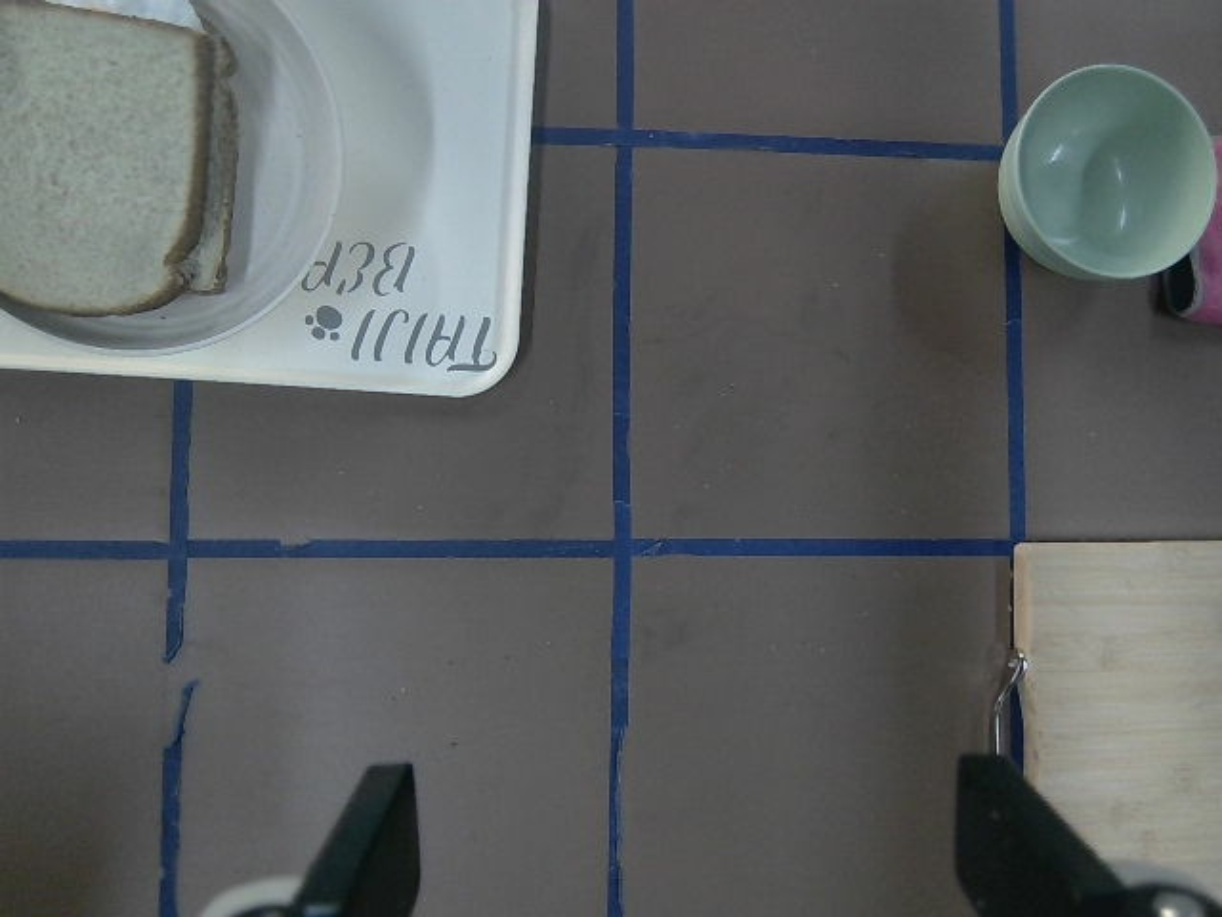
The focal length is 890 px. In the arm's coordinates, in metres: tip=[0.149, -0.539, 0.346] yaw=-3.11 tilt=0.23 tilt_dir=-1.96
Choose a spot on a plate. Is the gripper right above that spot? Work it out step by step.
Plate: pixel (291, 138)
Where the gripper would land: (583, 622)
Offset right in the picture ≈ -0.155 m
Offset up in the picture ≈ 0.265 m
Picture right, in the arm's axes = (cos(yaw), sin(yaw)) = (cos(-3.11), sin(-3.11)) = (-1.000, -0.032)
Picture up, in the arm's axes = (-sin(yaw), cos(yaw)) = (0.032, -1.000)
Move = offset right × picture right + offset up × picture up = -0.155 × (-1.000, -0.032) + 0.265 × (0.032, -1.000) = (0.163, -0.260) m
Target = tip + move = (0.149, -0.539) + (0.163, -0.260) = (0.312, -0.799) m
Length of the move = √(0.163² + (-0.260)²) = 0.307 m
Lined up (within 0.02 m)? 0.307 ≥ 0.02, so no
